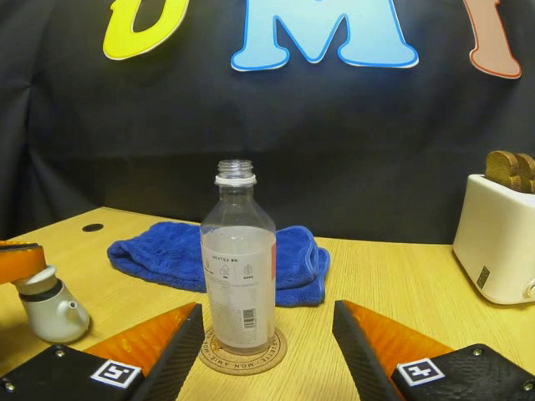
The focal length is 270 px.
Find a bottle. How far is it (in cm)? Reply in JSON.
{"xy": [237, 230], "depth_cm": 19.4}
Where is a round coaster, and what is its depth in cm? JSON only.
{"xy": [230, 363], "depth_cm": 20.7}
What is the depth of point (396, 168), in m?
0.46
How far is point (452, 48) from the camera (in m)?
0.35
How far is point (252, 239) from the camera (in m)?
0.20
